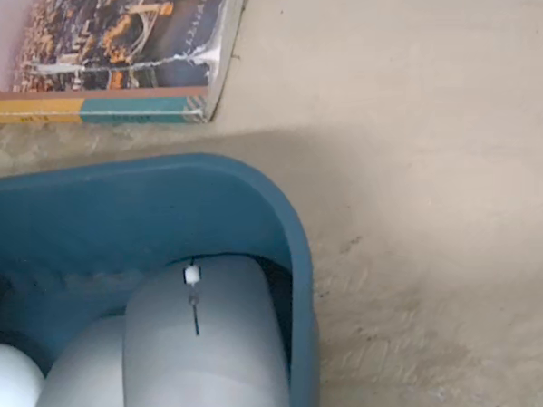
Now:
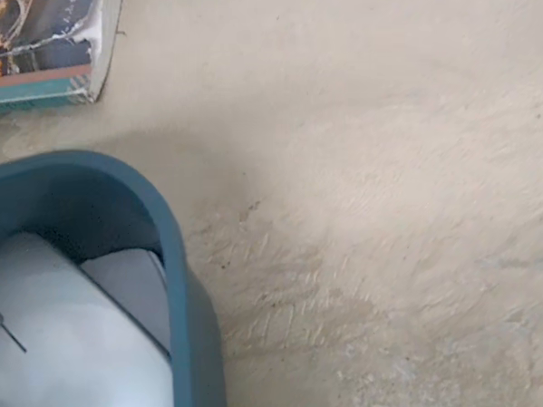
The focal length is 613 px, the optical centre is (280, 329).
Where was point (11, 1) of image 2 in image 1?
[135, 17]
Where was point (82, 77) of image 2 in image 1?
[199, 98]
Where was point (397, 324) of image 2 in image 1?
[490, 373]
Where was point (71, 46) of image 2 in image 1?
[190, 67]
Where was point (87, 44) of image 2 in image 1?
[206, 67]
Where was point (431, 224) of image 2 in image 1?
[531, 279]
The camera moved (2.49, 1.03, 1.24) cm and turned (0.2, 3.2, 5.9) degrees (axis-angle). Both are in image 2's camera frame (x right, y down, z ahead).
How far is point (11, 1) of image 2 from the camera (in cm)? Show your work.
Same point in image 1: (135, 17)
Lens distortion: small, but non-square pixels can throw off triangulation
Depth ≈ 30.7 cm
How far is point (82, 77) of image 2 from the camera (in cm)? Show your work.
Same point in image 1: (199, 98)
Lens distortion: small, but non-square pixels can throw off triangulation
Depth ≈ 28.4 cm
